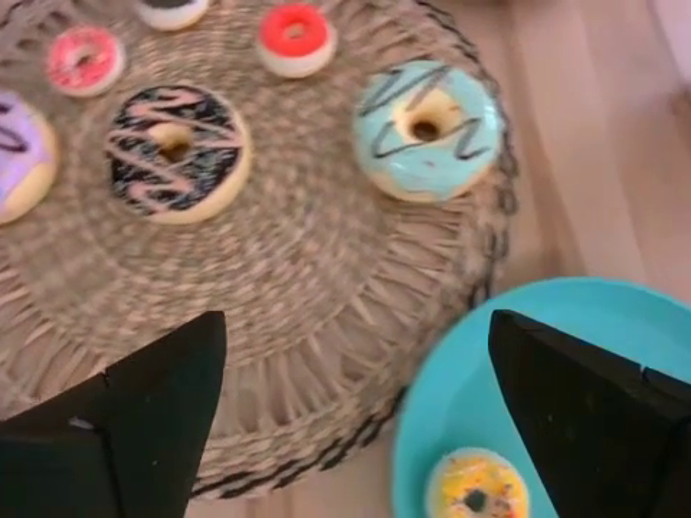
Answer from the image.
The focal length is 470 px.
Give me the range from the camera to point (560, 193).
around 28.4 cm
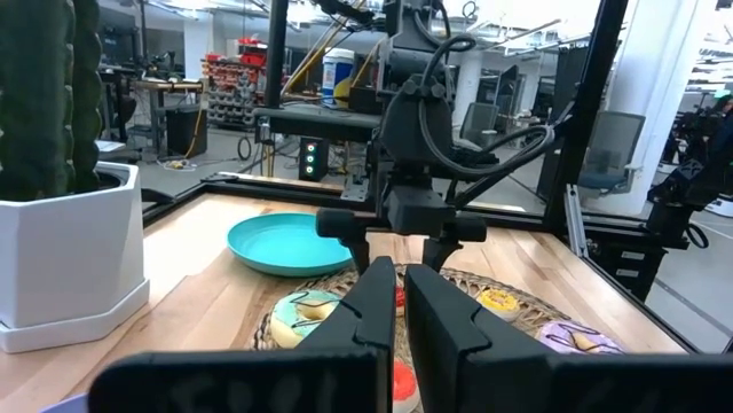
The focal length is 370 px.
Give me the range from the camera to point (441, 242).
around 34.8 cm
